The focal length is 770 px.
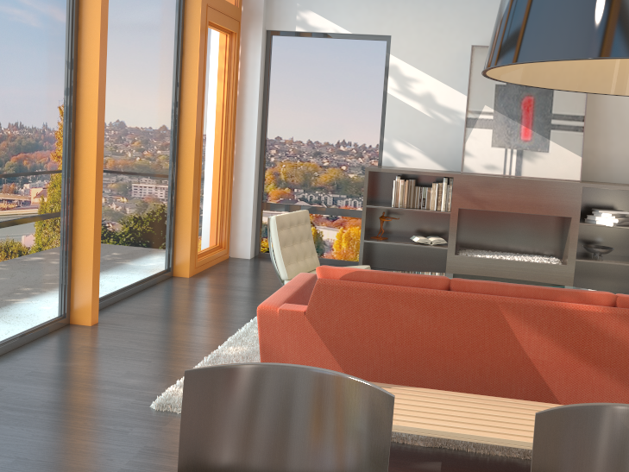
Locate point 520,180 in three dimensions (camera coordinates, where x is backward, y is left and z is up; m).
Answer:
(-7.48, -2.03, 0.54)

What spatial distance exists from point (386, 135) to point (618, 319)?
518 centimetres

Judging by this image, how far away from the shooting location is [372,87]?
840 centimetres

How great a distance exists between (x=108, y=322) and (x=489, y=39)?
4.91 meters

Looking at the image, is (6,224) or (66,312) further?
(66,312)

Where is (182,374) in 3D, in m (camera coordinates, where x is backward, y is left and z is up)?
(-4.67, 0.79, -0.83)

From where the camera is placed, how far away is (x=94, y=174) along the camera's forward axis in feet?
17.8

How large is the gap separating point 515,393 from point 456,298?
21.9 inches

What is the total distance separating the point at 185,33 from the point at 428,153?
287 cm

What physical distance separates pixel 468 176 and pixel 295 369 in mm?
6050

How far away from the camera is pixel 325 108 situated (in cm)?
854

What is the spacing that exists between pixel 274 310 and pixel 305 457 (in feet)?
6.60

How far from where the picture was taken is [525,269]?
758 cm

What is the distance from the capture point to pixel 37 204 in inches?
201

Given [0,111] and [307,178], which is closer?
[0,111]

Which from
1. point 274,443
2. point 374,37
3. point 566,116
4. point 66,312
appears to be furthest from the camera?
point 374,37

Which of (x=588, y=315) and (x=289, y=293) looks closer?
(x=588, y=315)

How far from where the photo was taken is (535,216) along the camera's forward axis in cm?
751

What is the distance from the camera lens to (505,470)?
3.57 m

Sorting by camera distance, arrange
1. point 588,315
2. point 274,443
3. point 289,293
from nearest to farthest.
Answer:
point 274,443
point 588,315
point 289,293

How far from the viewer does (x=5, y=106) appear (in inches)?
183

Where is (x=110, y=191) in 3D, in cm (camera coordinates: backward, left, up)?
(-611, 162, 35)

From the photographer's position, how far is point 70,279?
5562 millimetres
